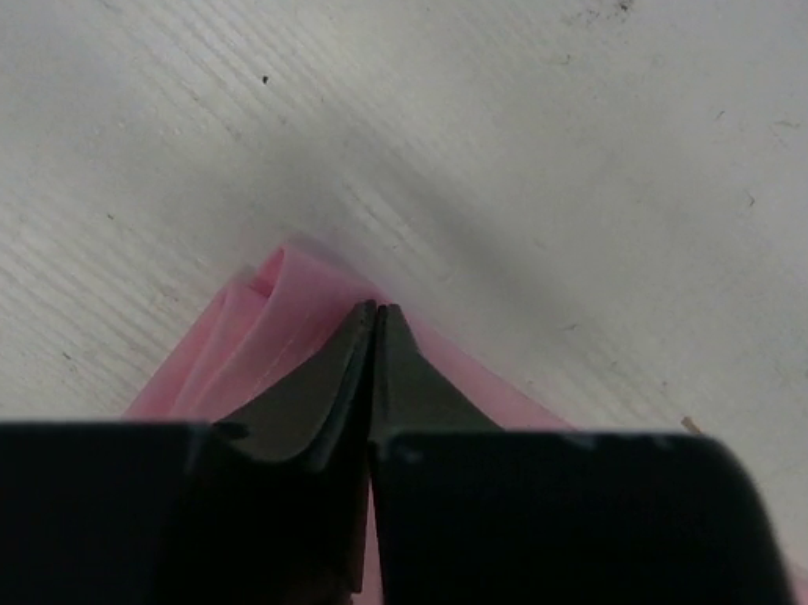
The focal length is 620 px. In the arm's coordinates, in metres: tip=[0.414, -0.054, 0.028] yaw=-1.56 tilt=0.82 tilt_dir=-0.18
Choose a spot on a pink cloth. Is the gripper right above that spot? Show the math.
Pink cloth: pixel (264, 323)
Spot straight below the gripper: (374, 306)
Offset right in the picture ≈ -0.028 m
Offset up in the picture ≈ -0.003 m
Picture right, in the arm's axes = (cos(yaw), sin(yaw)) = (cos(-1.56), sin(-1.56)) = (0.011, -1.000)
Picture up, in the arm's axes = (-sin(yaw), cos(yaw)) = (1.000, 0.011)
Move = offset right · picture right + offset up · picture up = -0.028 · (0.011, -1.000) + (-0.003) · (1.000, 0.011) = (-0.003, 0.028) m
Goal = tip + move = (0.414, -0.054) + (-0.003, 0.028) = (0.411, -0.026) m
Distance to move = √((-0.003)² + 0.028²) = 0.028 m
Lined up (within 0.02 m)? 0.028 ≥ 0.02, so no
